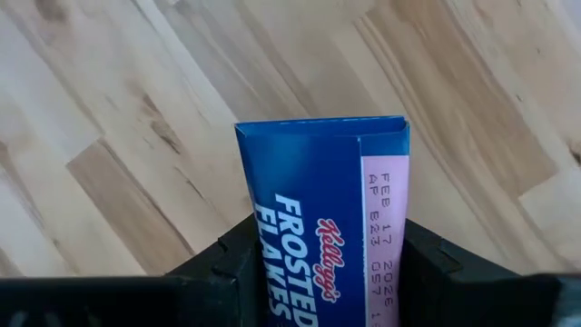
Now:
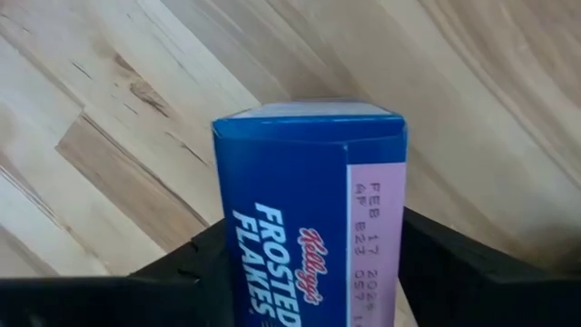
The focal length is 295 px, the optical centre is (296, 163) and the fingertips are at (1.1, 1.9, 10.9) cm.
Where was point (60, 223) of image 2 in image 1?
[48, 236]
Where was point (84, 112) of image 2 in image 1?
[103, 138]
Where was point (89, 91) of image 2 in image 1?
[113, 121]
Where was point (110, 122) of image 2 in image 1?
[125, 150]
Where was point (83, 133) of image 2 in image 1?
[97, 156]
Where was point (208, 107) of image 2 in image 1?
[216, 151]
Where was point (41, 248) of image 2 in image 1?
[21, 259]
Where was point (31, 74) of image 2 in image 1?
[63, 98]
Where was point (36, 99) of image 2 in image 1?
[61, 120]
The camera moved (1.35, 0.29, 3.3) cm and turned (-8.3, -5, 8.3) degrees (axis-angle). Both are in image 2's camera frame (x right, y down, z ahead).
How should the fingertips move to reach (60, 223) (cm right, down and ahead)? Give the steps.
In image 1: (48, 236)
Lens distortion: small
Without the rotation = (48, 236) rotated by (8.3, 5, -8.3) degrees = (104, 219)
Disparity in x = 104 - 60 = 44 px
Pixels from centre = 104 - 296 = -192 px
Depth = (focal length · move right - pixels from centre · move ahead) / disparity = (295 · 1.35 - (-192) · 3.3) / 44 = (398.25 - (-633.6)) / 44 = 1031.85 / 44 = 23.5 cm
Right of the camera ≈ -19.1 cm
Down from the camera ≈ 4.8 cm
Offset = (right, down, depth) - fingertips = (-19.1, 4.8, 23.5) - (1.1, 1.9, 10.9) = (-20.2, 2.9, 12.6) cm
Between the fingers? no
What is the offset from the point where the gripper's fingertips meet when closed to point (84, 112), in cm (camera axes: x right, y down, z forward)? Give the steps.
In image 1: (103, 138)
Lens distortion: small
Without the rotation = (103, 138) rotated by (8.3, 5, -8.3) degrees = (131, 122)
Disparity in x = 131 - 84 = 47 px
Pixels from centre = 131 - 296 = -165 px
Depth = (focal length · move right - pixels from centre · move ahead) / disparity = (295 · 1.35 - (-165) · 3.3) / 47 = (398.25 - (-544.5)) / 47 = 942.75 / 47 = 20.1 cm
Right of the camera ≈ -14.6 cm
Down from the camera ≈ -3.6 cm
Offset = (right, down, depth) - fingertips = (-14.6, -3.6, 20.1) - (1.1, 1.9, 10.9) = (-15.7, -5.5, 9.2) cm
Between the fingers? no
